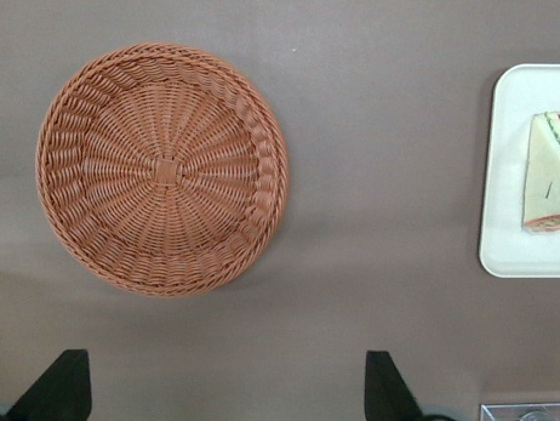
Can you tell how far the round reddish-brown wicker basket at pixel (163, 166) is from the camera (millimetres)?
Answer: That's 572 mm.
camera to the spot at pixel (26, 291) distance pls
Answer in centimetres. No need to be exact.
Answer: Somewhere near 61 cm.
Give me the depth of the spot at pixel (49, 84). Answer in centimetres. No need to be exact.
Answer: Its depth is about 56 cm.
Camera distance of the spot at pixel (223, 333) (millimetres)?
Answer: About 631 mm from the camera.
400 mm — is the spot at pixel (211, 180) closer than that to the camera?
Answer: no
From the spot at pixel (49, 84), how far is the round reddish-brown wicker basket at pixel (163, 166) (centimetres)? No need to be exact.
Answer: About 17 cm, straight-line.
